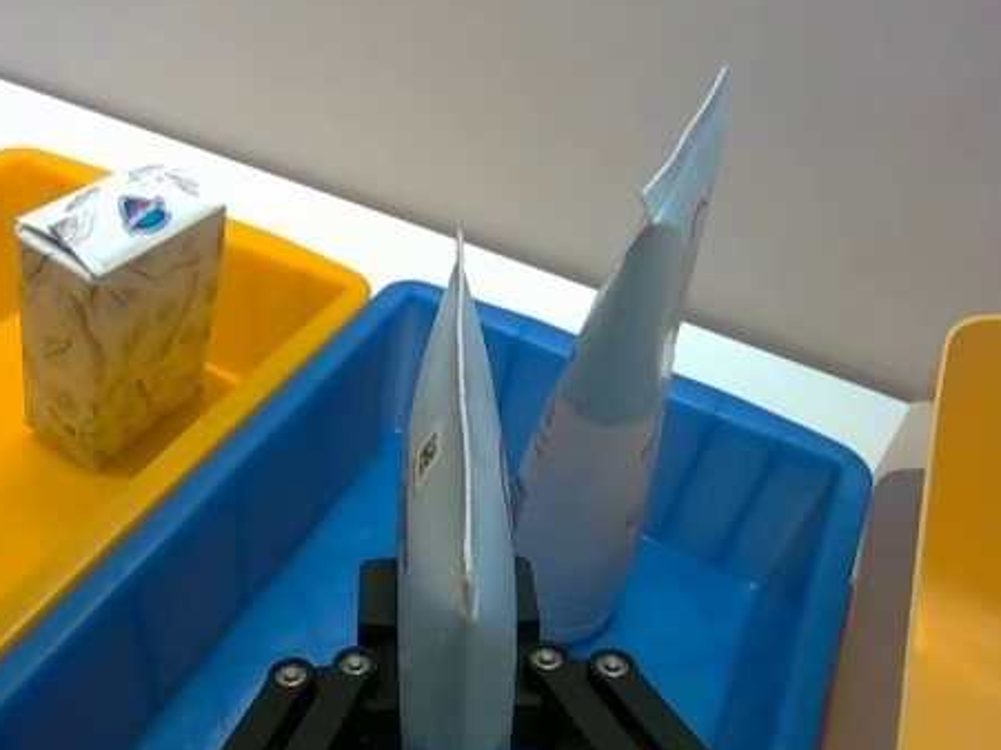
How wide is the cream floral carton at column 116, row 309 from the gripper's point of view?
Approximately 0.063 m.
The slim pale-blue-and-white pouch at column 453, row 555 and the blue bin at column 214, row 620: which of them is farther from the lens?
The blue bin.
